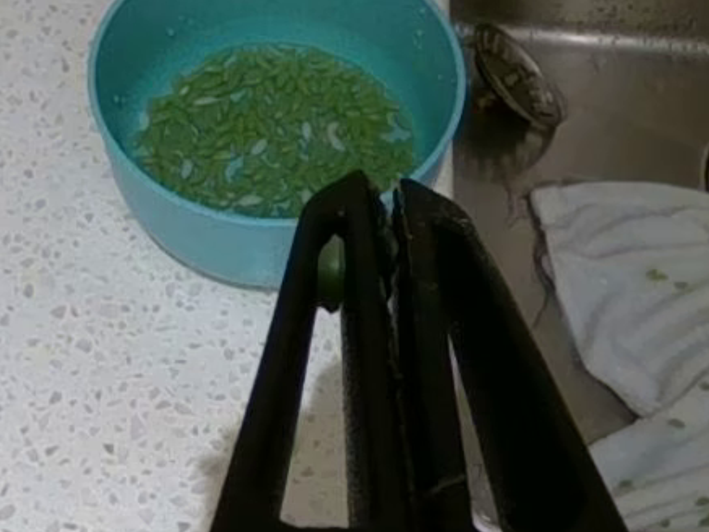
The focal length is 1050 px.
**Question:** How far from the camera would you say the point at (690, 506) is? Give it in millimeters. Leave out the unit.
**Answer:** 471

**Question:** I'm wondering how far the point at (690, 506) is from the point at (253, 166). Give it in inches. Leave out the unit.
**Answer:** 10.9

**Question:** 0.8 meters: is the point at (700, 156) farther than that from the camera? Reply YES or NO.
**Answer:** NO.

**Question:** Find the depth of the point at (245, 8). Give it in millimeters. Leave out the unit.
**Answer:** 322

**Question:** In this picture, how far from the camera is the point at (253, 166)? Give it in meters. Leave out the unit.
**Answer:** 0.310

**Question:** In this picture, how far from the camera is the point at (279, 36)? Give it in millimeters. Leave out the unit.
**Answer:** 331

